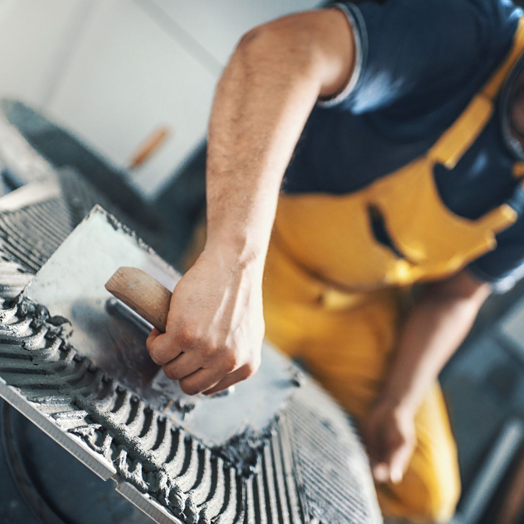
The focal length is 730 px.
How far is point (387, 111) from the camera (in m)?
1.01
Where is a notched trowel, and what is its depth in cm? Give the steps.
Location: (131, 332)
Edge pixels: (57, 250), (261, 430)
Apparent span = sqrt((261 - 57)^2 + (430 - 250)^2) = 272 px
True span ≈ 27.0 cm
Depth = focal length * true span / apparent span = 730 * 27.0 / 272 = 72.5 cm
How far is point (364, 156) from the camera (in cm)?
106.4
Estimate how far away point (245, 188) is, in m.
0.73
